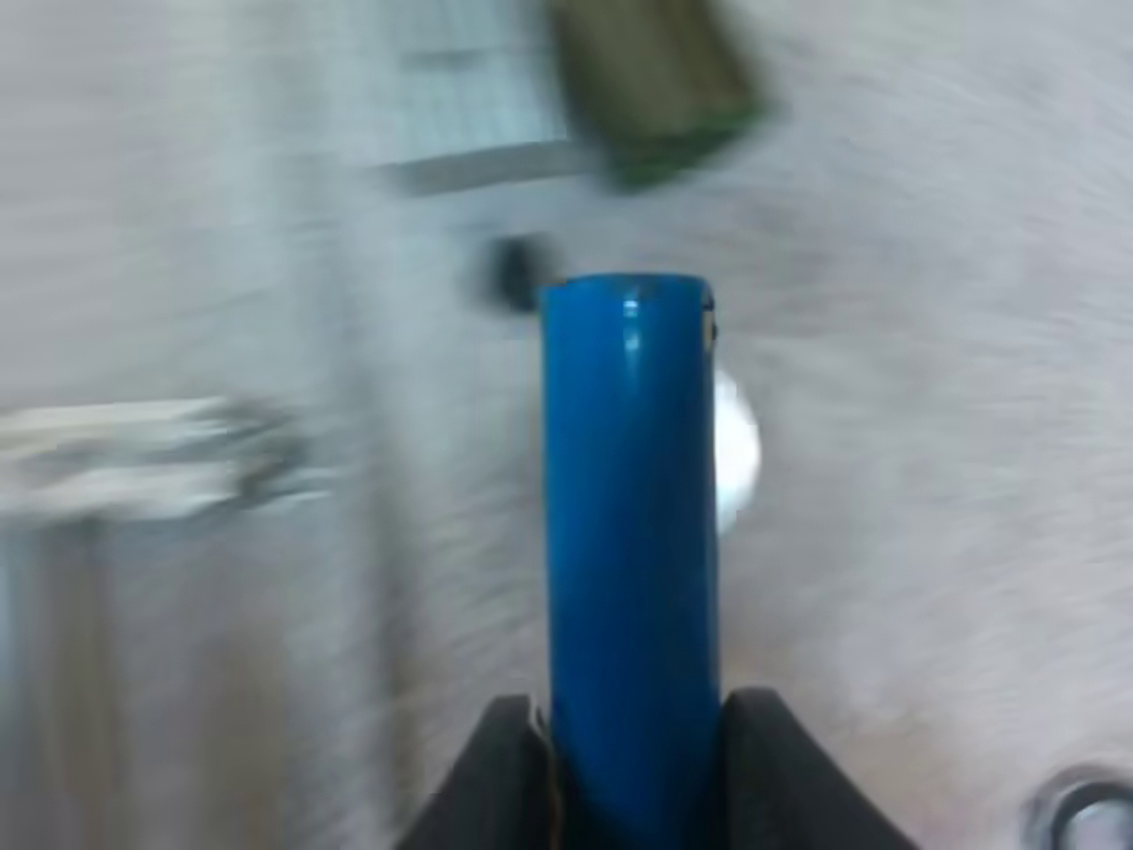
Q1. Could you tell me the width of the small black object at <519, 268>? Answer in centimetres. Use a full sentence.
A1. The width of the small black object at <519, 268> is 1.4 centimeters.

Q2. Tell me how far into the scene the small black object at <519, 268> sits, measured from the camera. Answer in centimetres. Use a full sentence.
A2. The camera's distance to the small black object at <519, 268> comes out to 24.4 centimeters.

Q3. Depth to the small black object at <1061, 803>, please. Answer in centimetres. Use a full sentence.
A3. The photo places the small black object at <1061, 803> at a depth of 23.7 centimeters.

